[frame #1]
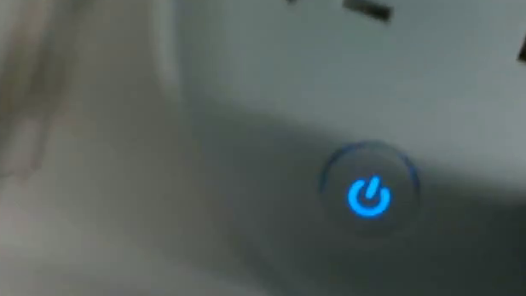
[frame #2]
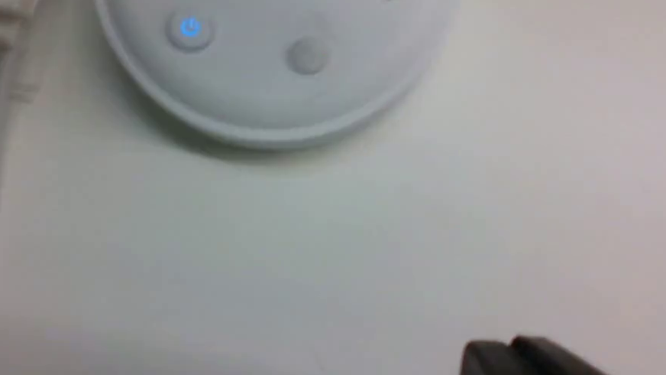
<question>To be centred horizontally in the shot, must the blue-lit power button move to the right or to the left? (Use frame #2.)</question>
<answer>Right</answer>
